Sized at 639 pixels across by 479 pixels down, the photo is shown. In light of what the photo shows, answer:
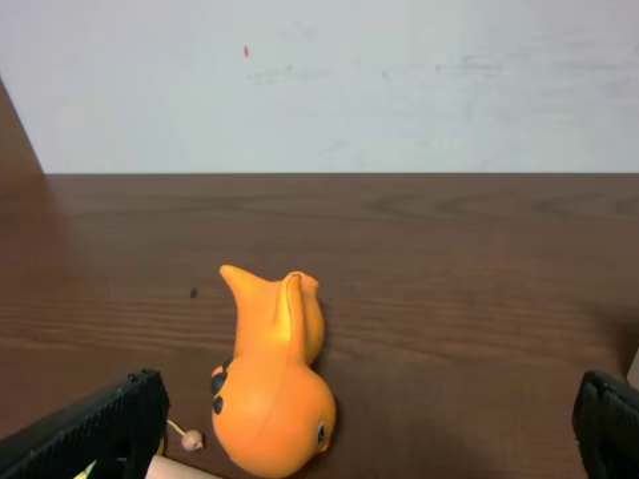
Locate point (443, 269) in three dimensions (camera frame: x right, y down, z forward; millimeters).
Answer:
(119, 29, 402)

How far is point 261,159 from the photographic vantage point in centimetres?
62.3

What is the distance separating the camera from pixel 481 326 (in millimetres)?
335

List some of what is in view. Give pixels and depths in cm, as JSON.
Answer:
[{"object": "duck", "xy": [274, 386], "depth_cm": 23.0}]

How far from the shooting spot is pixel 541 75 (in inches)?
19.59

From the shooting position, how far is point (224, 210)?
54.5 cm

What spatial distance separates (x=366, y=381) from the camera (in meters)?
0.303

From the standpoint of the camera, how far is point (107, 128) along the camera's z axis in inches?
25.16

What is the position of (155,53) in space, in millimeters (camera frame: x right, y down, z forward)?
(-207, -236, 569)

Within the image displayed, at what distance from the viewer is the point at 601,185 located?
51.8 centimetres

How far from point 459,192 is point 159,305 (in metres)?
0.365

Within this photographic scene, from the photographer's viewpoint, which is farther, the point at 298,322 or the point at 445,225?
the point at 445,225

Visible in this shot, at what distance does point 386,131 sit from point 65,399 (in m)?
0.445

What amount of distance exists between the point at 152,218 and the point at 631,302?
0.513 meters

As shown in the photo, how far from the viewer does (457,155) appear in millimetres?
568

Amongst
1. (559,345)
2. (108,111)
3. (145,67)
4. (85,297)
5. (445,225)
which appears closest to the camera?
(559,345)

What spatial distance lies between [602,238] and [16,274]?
0.600m

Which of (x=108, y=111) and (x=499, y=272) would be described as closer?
(x=499, y=272)
